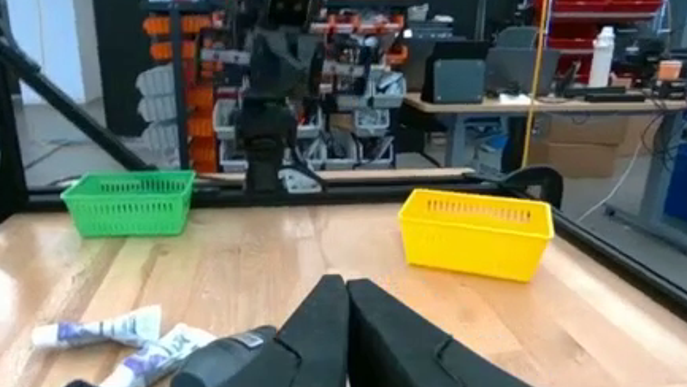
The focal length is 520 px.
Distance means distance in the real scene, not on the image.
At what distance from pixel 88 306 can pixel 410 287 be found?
30.9cm

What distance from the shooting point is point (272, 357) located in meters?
0.068

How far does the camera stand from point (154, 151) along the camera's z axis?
2.481m

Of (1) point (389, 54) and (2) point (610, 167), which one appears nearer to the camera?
(1) point (389, 54)

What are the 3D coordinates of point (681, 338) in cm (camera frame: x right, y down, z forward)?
(27.5, 11.9, 44.8)

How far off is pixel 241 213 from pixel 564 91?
6.860 feet

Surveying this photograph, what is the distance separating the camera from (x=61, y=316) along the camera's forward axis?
17.23 inches

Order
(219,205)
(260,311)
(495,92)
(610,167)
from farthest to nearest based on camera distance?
(610,167), (495,92), (219,205), (260,311)

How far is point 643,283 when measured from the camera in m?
0.526

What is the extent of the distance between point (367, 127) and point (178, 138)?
0.904m

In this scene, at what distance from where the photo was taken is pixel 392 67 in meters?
2.171

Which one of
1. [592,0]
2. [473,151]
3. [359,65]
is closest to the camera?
[359,65]

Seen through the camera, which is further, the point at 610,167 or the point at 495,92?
the point at 610,167

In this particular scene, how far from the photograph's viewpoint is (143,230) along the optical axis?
2.027 feet

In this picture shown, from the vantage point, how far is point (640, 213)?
2657mm

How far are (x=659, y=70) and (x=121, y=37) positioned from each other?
321.8cm

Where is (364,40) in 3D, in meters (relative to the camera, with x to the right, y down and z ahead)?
(0.074, -0.598, 2.052)

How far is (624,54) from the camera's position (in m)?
2.594

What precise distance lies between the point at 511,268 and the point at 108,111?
12.033ft

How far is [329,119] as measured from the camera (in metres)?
2.040

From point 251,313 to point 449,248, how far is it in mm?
213

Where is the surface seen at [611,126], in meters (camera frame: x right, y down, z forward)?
(1.625, -0.410, 3.338)

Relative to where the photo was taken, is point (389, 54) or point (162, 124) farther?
point (162, 124)
